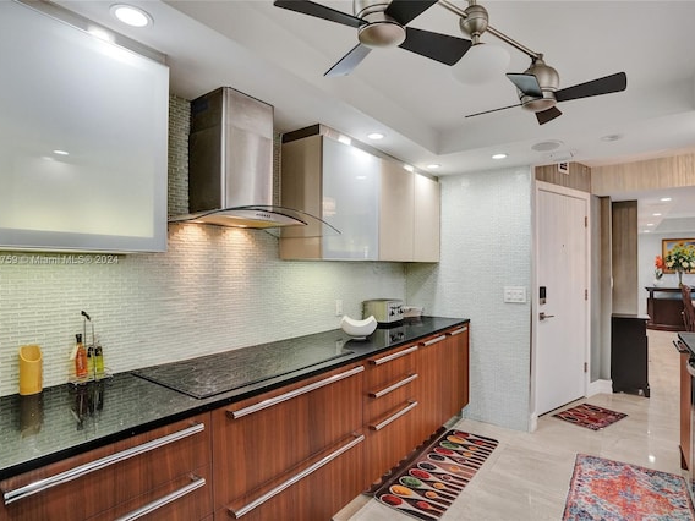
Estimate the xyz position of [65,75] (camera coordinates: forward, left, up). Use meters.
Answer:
(1.36, 0.94, 0.62)

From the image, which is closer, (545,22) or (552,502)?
(545,22)

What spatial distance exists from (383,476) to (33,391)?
199cm

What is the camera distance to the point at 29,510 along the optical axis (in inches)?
41.0

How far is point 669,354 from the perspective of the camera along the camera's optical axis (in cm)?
605

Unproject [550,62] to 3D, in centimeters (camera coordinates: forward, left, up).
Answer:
(216, -109, 106)

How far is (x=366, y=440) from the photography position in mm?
2241

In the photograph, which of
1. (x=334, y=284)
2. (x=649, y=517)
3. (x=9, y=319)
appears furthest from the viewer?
(x=334, y=284)

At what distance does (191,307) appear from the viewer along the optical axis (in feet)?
6.94

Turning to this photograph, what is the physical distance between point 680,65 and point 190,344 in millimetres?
2968

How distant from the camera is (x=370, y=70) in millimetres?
2227

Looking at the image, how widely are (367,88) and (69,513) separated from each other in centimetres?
228

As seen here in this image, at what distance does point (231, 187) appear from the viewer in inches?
75.6

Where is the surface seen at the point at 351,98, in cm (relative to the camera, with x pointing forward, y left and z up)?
(223, -2, 89)

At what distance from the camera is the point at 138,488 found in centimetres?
125

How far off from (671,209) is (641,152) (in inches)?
166

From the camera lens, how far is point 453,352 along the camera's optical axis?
3.28 m

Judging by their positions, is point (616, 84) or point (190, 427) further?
point (616, 84)

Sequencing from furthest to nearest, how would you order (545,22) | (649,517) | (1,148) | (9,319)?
(649,517)
(545,22)
(9,319)
(1,148)

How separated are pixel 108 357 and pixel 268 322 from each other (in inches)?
36.8

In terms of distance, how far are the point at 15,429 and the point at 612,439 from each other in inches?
148

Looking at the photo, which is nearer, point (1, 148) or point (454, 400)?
point (1, 148)

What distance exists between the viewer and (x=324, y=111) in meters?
2.29
